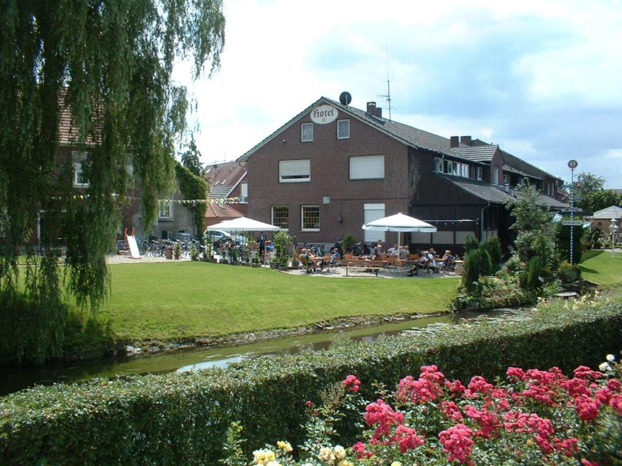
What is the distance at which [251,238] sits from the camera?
1217 inches

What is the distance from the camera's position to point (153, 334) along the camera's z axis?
14.9 metres

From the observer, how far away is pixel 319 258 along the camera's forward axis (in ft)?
87.4

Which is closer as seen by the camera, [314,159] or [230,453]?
[230,453]

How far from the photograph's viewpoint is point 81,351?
1348 centimetres

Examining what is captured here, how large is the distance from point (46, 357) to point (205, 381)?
26.7 feet

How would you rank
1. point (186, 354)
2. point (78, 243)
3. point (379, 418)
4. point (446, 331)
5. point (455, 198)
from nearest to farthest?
1. point (379, 418)
2. point (446, 331)
3. point (78, 243)
4. point (186, 354)
5. point (455, 198)

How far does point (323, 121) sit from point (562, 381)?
101 feet

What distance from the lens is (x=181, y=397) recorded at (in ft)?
19.2

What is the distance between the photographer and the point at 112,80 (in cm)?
1135

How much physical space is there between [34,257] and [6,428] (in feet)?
25.5

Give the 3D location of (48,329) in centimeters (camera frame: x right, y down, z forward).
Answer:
(-517, 189, 1158)

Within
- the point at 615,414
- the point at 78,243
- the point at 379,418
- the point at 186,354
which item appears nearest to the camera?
the point at 615,414

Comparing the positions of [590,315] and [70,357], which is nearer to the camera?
[590,315]

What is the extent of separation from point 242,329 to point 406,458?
11.9m

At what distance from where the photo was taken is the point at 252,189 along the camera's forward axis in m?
38.8

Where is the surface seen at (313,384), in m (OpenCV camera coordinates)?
(0.02, 1.73, 6.71)

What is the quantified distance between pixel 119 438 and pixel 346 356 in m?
2.88

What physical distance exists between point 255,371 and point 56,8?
25.5 ft

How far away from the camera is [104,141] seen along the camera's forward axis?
12.0 meters

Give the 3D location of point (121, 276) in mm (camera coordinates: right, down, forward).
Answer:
(-6559, 1506, 20406)

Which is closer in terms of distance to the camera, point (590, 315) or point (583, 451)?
point (583, 451)

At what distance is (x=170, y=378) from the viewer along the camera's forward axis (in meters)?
6.29
